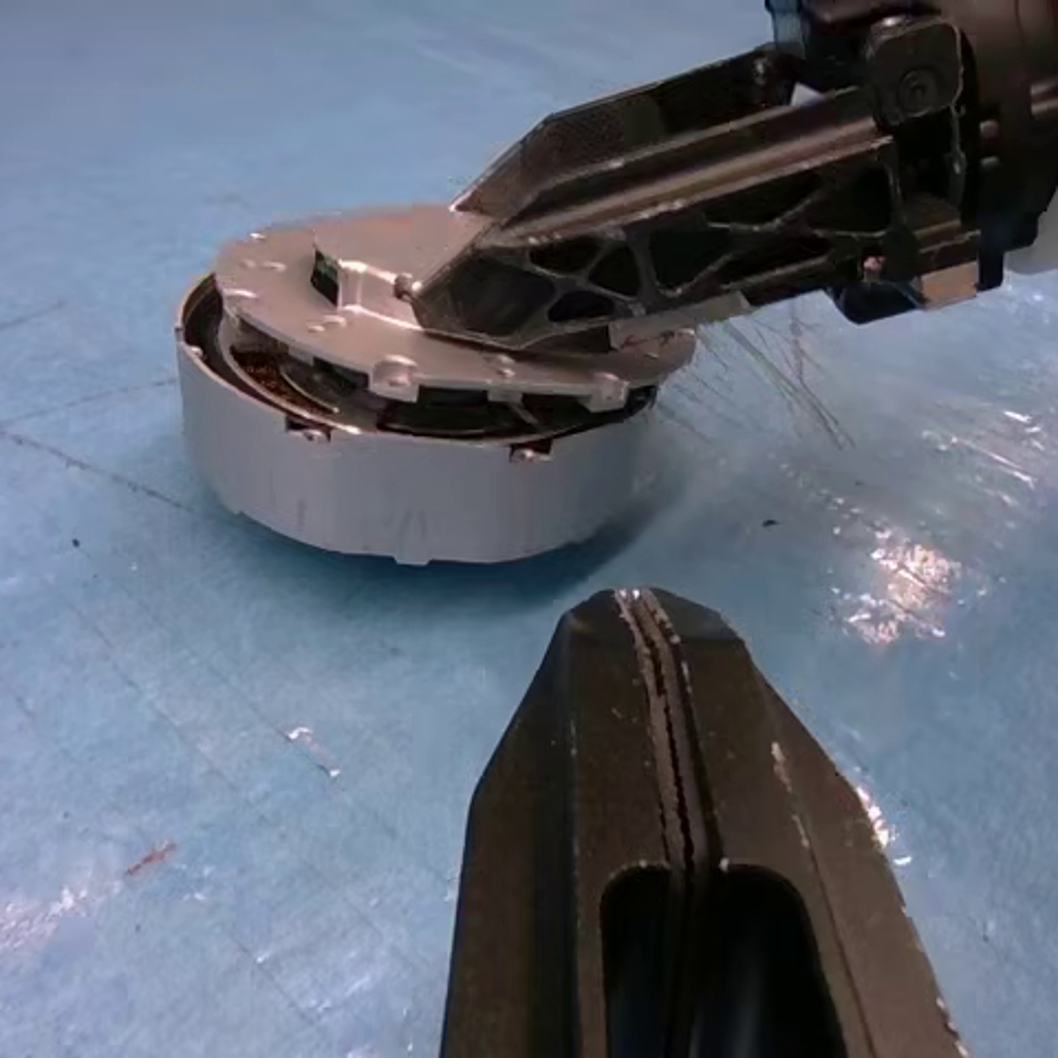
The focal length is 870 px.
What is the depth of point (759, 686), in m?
0.077
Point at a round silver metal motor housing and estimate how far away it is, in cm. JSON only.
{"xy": [364, 435], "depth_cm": 14.0}
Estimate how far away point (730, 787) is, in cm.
6.6
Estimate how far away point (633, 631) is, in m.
0.085
